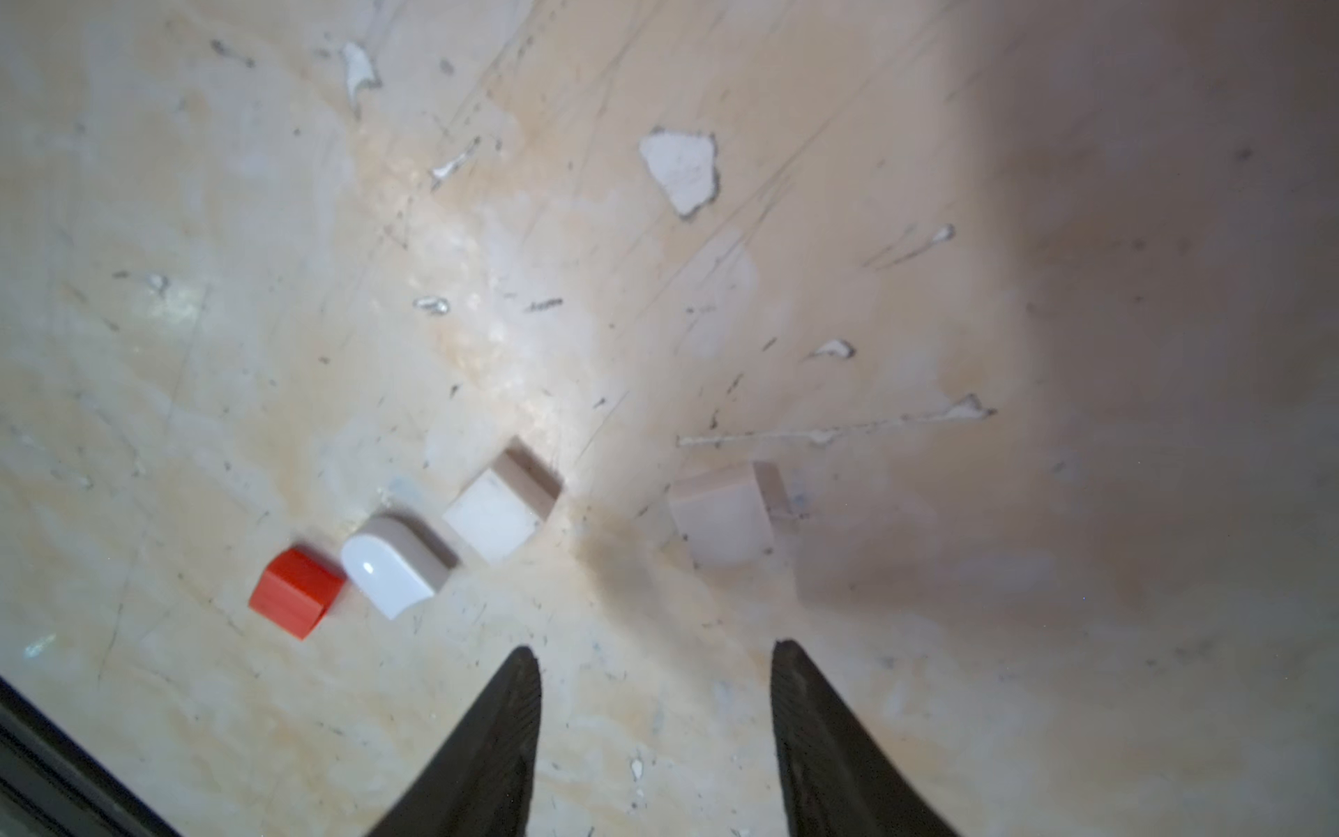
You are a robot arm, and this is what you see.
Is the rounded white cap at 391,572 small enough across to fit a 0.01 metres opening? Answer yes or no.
no
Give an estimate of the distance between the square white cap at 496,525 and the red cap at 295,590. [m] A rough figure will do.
Roughly 0.06 metres in a straight line.
